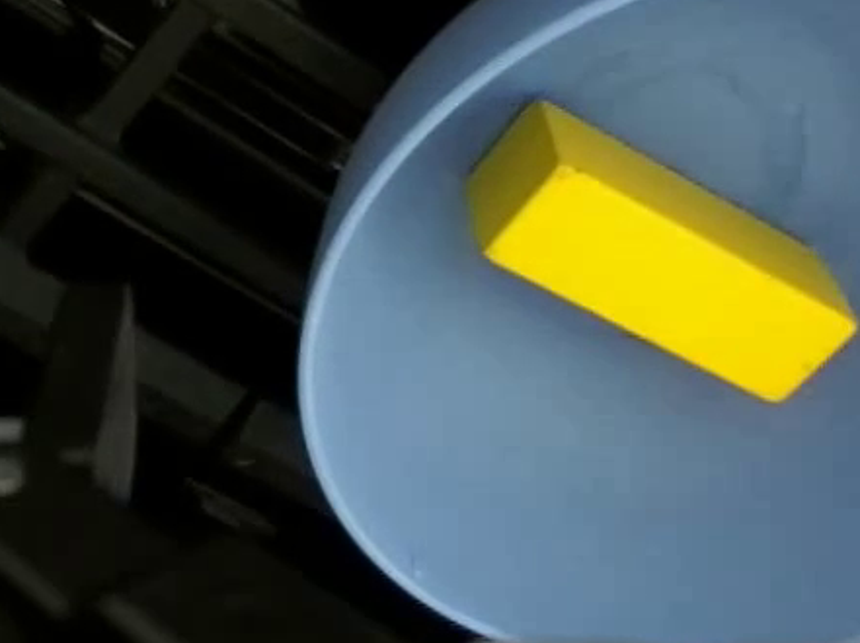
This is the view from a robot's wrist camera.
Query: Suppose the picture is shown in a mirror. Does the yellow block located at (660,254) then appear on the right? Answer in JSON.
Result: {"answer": "no"}
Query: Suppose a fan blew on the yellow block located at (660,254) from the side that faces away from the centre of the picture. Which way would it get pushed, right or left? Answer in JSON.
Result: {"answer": "left"}
